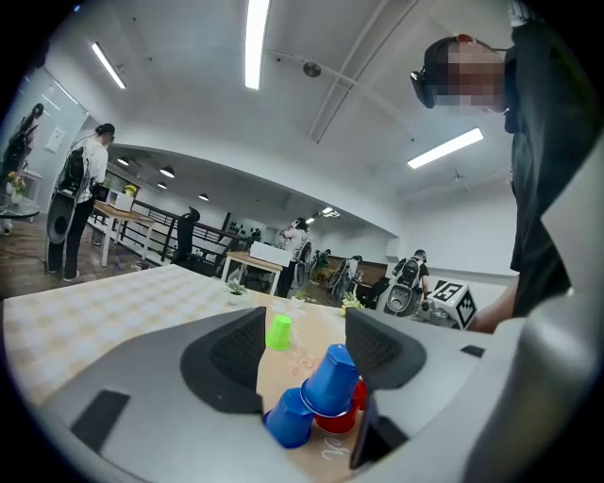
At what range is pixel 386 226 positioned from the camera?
3.140m

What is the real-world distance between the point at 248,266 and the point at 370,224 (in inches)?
118.28

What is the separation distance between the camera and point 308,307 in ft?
2.385

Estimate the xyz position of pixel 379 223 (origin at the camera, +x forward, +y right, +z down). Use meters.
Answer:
(3.089, 1.756, -0.416)

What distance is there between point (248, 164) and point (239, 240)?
4.662 ft

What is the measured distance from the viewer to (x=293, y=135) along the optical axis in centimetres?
262.9

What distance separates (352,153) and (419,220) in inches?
88.82

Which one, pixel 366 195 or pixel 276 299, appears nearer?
pixel 276 299

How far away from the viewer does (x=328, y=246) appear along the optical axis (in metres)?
5.676

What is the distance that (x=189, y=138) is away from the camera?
2053mm

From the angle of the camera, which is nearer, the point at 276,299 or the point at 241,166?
the point at 276,299

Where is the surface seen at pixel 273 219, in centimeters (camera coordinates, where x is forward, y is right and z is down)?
(485.1, -108.3, -75.1)

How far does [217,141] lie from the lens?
2223 mm

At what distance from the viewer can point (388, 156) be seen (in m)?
2.509

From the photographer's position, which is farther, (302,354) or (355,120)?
(355,120)

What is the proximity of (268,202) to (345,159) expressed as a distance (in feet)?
9.658

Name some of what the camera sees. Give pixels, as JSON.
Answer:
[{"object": "red cup", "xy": [336, 424]}]

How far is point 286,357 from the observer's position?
0.983 ft
